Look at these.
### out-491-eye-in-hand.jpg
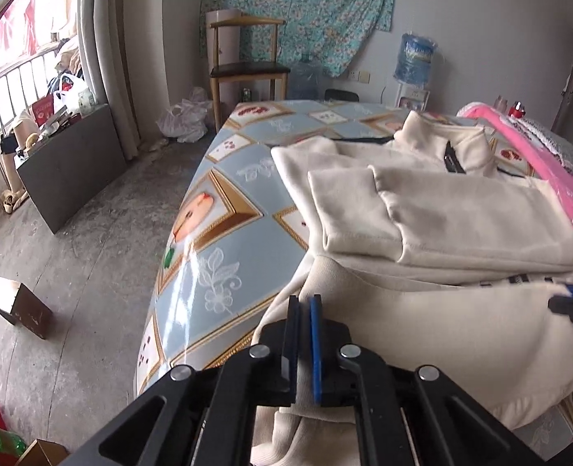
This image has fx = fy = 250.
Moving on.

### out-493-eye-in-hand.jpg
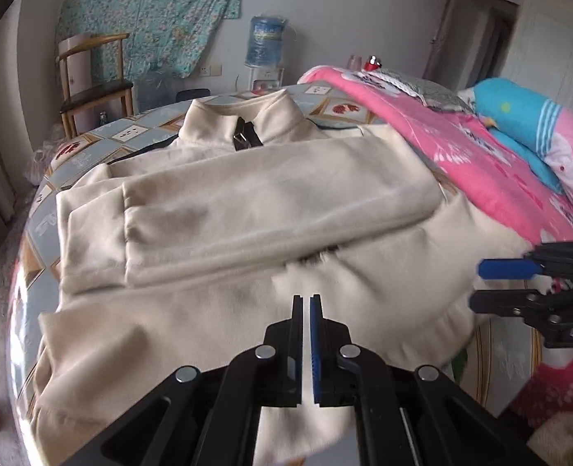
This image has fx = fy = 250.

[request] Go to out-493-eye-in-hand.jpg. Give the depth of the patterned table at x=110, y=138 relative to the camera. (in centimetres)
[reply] 35.9 cm
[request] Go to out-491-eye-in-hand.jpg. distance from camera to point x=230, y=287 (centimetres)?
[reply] 18.8 cm
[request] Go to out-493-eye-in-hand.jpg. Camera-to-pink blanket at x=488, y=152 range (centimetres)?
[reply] 52.5 cm
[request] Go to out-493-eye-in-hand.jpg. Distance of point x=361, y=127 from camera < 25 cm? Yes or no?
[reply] no
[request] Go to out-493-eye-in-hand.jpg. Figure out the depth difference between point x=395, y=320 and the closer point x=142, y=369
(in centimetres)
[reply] 3.9 cm
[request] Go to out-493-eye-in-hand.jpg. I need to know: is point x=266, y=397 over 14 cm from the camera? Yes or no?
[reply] no
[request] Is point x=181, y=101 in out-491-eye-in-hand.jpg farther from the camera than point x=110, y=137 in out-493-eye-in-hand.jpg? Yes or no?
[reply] yes
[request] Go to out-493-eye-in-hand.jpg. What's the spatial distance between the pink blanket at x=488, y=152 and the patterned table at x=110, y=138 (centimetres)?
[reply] 91.6 cm
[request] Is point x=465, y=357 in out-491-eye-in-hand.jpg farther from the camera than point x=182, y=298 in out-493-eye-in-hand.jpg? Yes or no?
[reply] no
